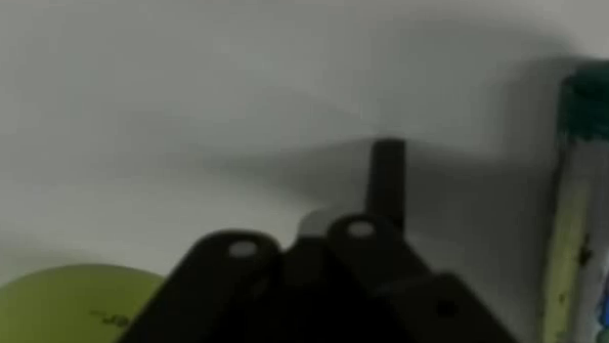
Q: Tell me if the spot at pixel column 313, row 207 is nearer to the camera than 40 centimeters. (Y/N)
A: Y
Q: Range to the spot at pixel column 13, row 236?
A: Estimated at 18 centimeters.
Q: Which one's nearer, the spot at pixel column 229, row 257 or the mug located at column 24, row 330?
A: It looks like the spot at pixel column 229, row 257 is nearer.
